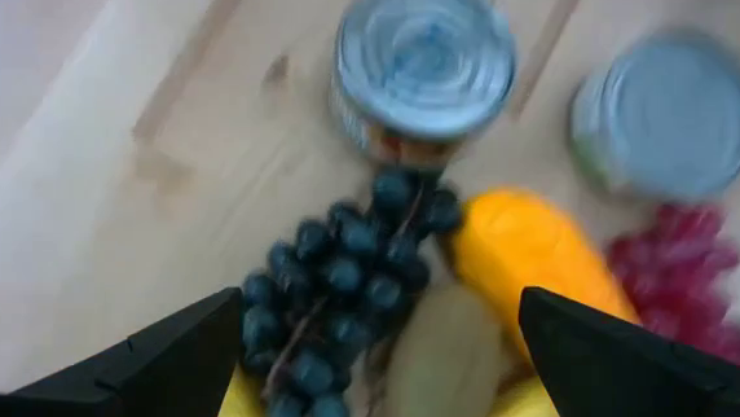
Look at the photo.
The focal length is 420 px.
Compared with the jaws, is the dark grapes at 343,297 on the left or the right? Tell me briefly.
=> The dark grapes at 343,297 lie to the gripper's left.
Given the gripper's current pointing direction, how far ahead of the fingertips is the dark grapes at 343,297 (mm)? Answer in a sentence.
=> The remaining forward travel before the fingers are even with the dark grapes at 343,297 is 63 mm.
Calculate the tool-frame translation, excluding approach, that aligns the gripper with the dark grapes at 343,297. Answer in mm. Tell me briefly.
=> Go 12 mm left and 34 mm down.
